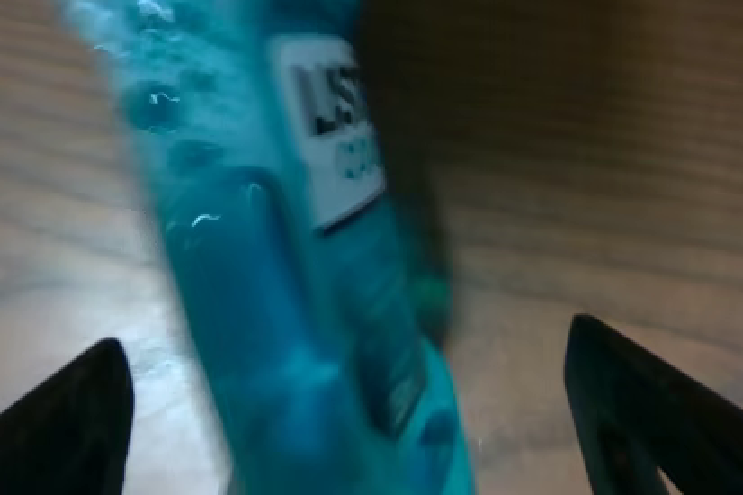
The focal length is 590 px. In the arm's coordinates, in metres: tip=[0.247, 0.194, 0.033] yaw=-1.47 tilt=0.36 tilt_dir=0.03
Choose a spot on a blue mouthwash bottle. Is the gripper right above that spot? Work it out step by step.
Blue mouthwash bottle: at (249, 189)
Going straight down, the gripper lands at: (331, 383)
Offset right in the image ≈ -0.011 m
Offset up in the image ≈ 0.034 m
Image right, in the arm's axes = (cos(yaw), sin(yaw)) = (cos(-1.47), sin(-1.47)) = (0.101, -0.995)
Image up, in the arm's axes = (-sin(yaw), cos(yaw)) = (0.995, 0.101)
Move = offset right × image right + offset up × image up = -0.011 × (0.101, -0.995) + 0.034 × (0.995, 0.101) = (0.033, 0.014) m
Goal = tip + move = (0.247, 0.194) + (0.033, 0.014) = (0.280, 0.208) m
Length of the move = √(0.033² + 0.014²) = 0.036 m
Lined up (within 0.02 m)? 0.036 ≥ 0.02, so no
